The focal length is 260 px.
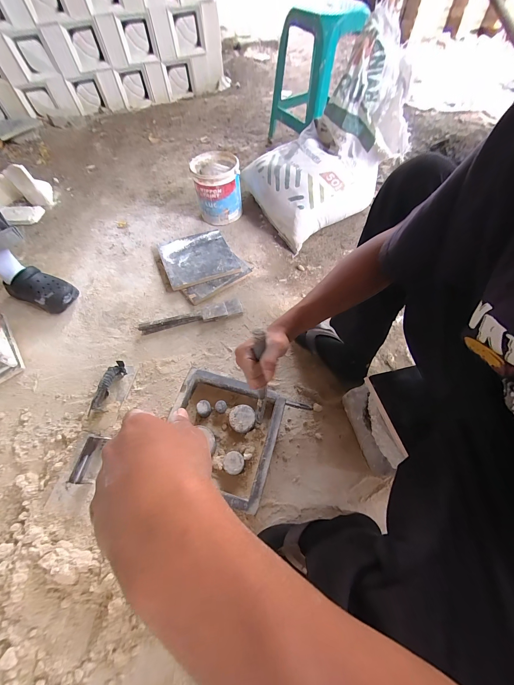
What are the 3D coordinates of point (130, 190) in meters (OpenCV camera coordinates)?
(-0.563, -0.666, 1.164)

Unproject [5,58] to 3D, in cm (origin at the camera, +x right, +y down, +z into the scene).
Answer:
(-116.1, -129.5, 122.7)

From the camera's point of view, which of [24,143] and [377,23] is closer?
[377,23]

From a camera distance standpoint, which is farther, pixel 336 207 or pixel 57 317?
pixel 336 207

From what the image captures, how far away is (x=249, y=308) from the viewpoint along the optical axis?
0.86m

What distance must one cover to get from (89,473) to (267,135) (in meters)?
1.85

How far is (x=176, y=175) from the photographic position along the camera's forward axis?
1.25 metres

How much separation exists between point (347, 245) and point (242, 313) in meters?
0.53

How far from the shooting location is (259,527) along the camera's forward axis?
55.9cm

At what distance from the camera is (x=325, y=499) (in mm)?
589

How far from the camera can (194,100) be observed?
1.65 meters

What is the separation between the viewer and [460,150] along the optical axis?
1467 millimetres

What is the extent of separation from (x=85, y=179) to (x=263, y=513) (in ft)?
4.98

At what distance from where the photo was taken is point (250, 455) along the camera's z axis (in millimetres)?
532

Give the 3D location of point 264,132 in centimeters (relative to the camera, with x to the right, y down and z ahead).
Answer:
(3.8, -122.0, 157.2)

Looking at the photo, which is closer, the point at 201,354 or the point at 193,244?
the point at 201,354

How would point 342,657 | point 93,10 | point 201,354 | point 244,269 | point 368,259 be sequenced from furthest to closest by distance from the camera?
point 93,10, point 244,269, point 201,354, point 368,259, point 342,657

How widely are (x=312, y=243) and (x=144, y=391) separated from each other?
2.618 ft

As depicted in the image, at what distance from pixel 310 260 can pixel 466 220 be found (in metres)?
0.75

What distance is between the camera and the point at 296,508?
22.79 inches

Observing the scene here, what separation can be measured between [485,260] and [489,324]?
2.61 inches

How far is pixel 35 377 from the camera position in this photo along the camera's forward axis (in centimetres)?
70.7

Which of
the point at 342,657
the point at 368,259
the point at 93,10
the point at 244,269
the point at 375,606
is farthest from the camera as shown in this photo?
the point at 93,10
